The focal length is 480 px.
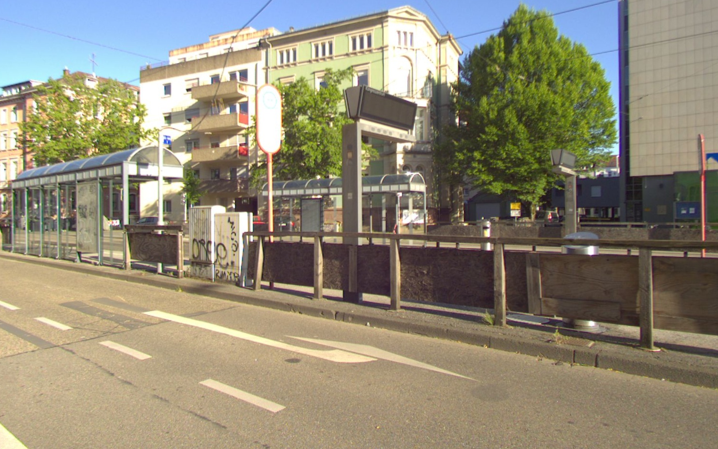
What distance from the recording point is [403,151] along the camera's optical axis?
3462 centimetres

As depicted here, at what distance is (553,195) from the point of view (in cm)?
7030

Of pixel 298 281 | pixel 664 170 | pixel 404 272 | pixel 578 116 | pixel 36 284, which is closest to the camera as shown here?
pixel 404 272

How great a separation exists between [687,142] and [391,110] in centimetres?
3359

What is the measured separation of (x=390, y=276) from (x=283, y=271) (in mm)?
2142

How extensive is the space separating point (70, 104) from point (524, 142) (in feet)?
125

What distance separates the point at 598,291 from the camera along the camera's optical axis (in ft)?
16.8

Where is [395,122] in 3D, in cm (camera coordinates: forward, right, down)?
(784, 59, -162)

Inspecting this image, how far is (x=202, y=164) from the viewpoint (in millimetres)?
41974

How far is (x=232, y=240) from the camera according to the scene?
863 centimetres

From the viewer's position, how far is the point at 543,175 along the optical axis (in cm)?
3293

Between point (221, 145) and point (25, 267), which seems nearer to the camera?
point (25, 267)

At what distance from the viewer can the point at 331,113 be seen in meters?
37.5

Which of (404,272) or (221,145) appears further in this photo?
(221,145)

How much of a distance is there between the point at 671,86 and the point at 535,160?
1224 centimetres

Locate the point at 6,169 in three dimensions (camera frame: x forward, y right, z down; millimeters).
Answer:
(55125, -43386, -6531)

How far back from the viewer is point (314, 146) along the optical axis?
2992 centimetres

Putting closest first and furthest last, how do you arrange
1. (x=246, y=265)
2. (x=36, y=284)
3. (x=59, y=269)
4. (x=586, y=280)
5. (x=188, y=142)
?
(x=586, y=280) < (x=246, y=265) < (x=36, y=284) < (x=59, y=269) < (x=188, y=142)

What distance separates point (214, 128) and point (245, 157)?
3.69 metres

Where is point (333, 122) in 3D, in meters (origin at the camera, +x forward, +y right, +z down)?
(34.19, -1.90, -7.14)

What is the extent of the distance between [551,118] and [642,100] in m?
11.0

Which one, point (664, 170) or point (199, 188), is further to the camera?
point (199, 188)

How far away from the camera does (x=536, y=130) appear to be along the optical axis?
116 feet
